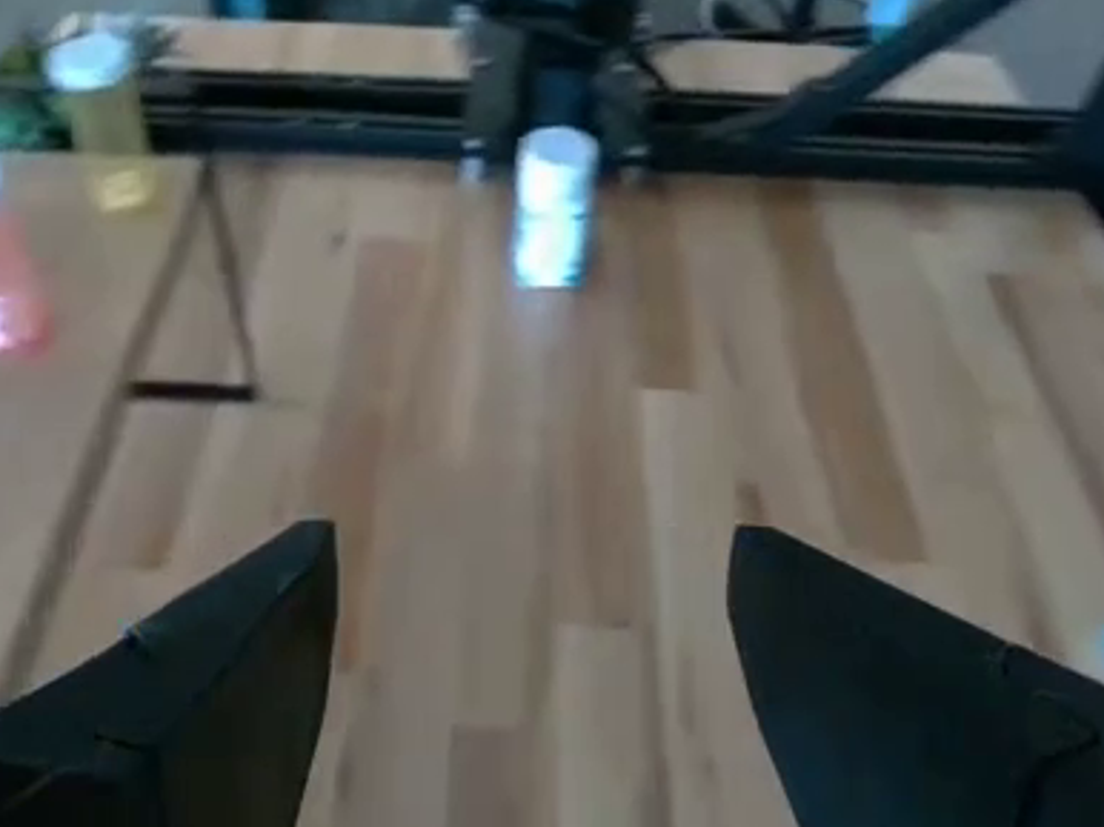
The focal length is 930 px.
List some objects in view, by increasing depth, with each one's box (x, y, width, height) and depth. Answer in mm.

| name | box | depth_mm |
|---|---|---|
| yellow vial | [46, 31, 108, 181] | 321 |
| clear vial | [512, 126, 86, 163] | 501 |

